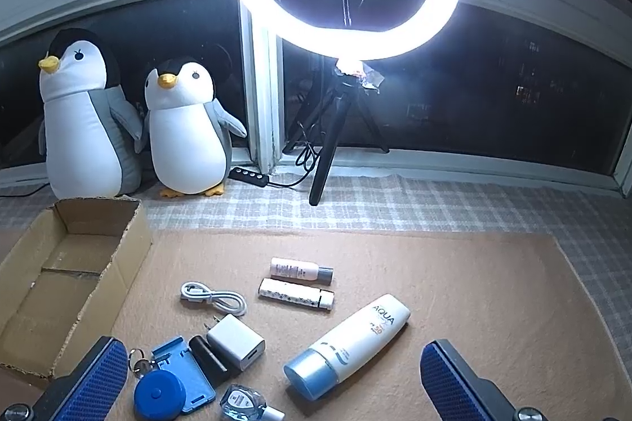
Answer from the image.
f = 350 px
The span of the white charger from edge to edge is 51 millimeters.
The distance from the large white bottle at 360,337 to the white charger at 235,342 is 117 millimeters.
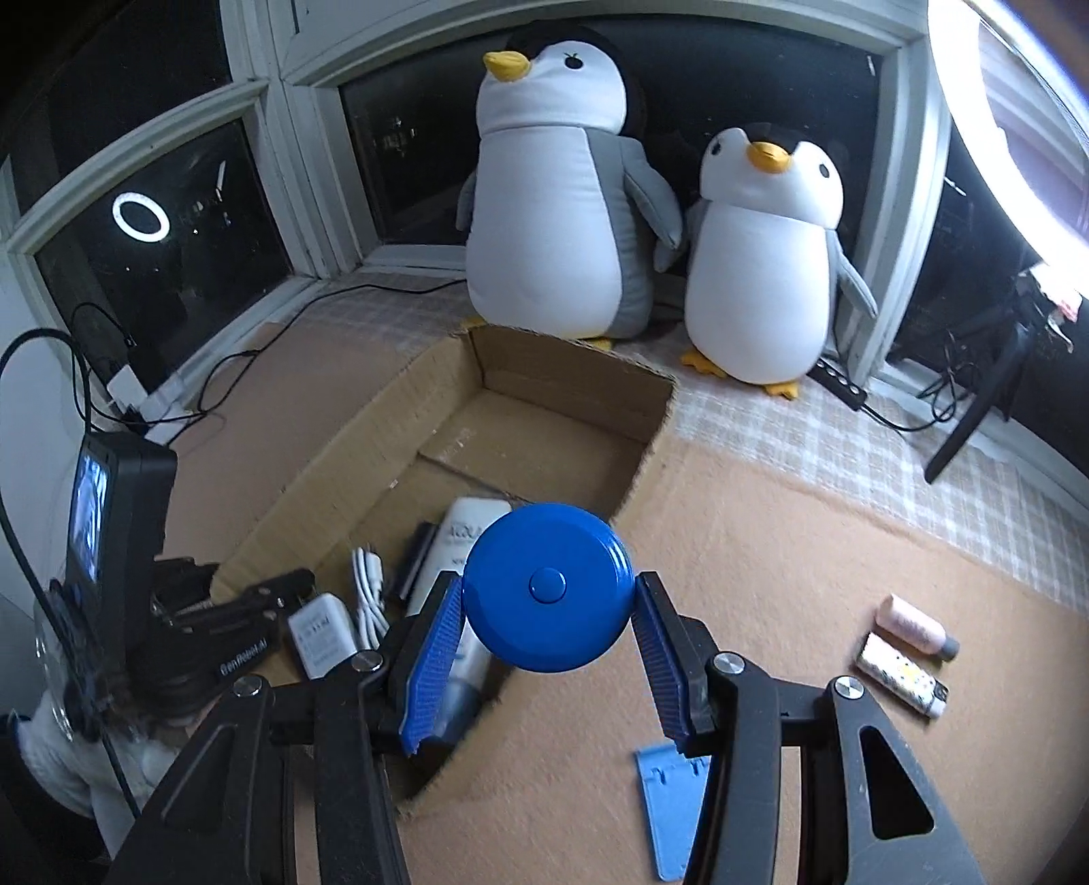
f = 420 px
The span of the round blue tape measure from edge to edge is 48 millimeters.
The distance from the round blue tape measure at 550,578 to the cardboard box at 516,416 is 207 millimeters.
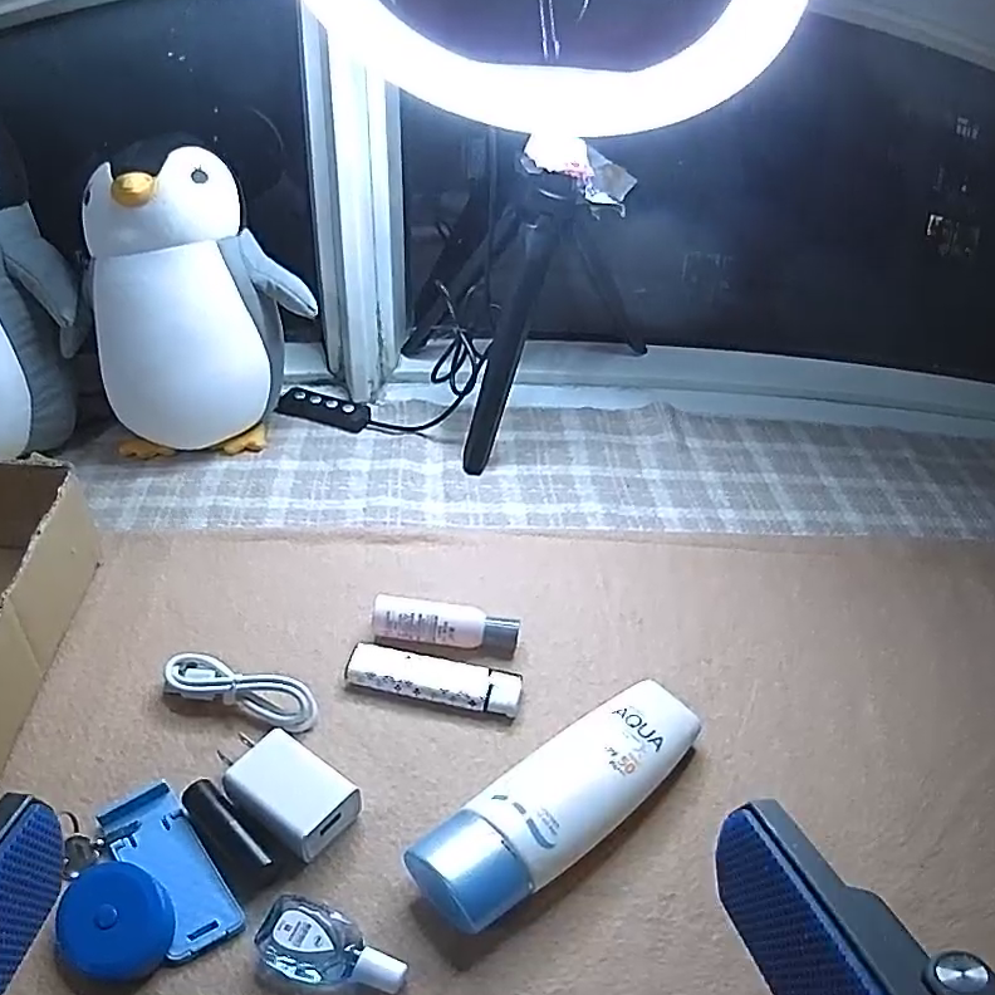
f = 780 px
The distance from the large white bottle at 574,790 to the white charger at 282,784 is 116 millimeters.
